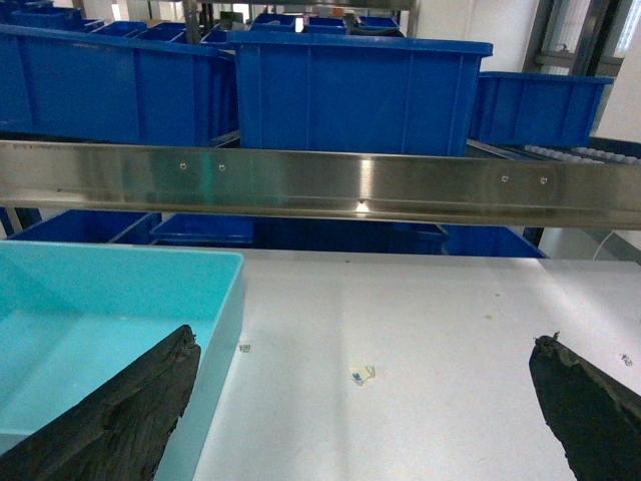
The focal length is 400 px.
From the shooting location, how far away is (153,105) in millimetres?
674

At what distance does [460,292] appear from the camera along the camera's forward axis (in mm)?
588

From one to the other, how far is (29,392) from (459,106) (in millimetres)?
606

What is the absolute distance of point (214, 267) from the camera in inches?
18.10

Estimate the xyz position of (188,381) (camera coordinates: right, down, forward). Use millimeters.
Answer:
(-35, 33, 99)

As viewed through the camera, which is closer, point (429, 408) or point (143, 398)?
point (143, 398)

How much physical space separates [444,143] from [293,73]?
0.233 m

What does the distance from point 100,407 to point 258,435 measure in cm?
33.4

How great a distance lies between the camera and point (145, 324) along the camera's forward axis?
0.491m

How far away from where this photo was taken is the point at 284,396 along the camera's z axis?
409 millimetres

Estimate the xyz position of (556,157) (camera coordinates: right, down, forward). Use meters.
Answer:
(0.537, -0.215, 0.944)

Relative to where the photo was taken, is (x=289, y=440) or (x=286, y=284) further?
(x=286, y=284)

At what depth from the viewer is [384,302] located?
0.557 m

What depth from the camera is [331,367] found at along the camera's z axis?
44.6cm

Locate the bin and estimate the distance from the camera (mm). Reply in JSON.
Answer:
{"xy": [80, 320], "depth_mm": 487}

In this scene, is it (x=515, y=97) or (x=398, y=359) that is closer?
(x=398, y=359)

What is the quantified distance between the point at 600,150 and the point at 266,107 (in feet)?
2.769

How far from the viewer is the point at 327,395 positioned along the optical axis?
41.2cm
